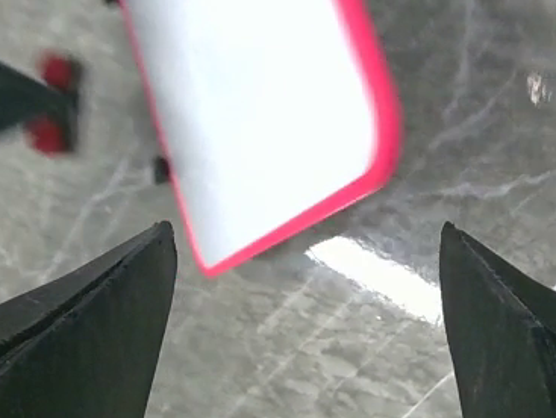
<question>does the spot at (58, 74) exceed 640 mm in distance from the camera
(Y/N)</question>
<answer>N</answer>
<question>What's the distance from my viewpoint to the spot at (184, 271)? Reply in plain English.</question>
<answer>The spot at (184, 271) sits about 465 mm away.</answer>
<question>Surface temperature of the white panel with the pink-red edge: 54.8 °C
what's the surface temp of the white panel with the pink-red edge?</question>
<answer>The white panel's surface temperature is 54.8 °C.</answer>
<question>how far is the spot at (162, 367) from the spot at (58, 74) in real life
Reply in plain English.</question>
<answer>Close to 234 mm.</answer>
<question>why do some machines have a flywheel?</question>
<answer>A flywheel stores rotational energy and smooths out changes in speed.</answer>
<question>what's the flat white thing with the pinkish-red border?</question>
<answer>a small whiteboard or tray-like panel</answer>
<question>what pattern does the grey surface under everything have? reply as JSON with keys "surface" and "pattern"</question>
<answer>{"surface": "grey floor or tabletop", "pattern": "marble-like veins"}</answer>
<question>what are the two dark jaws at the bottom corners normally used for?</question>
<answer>gripping and picking up objects</answer>
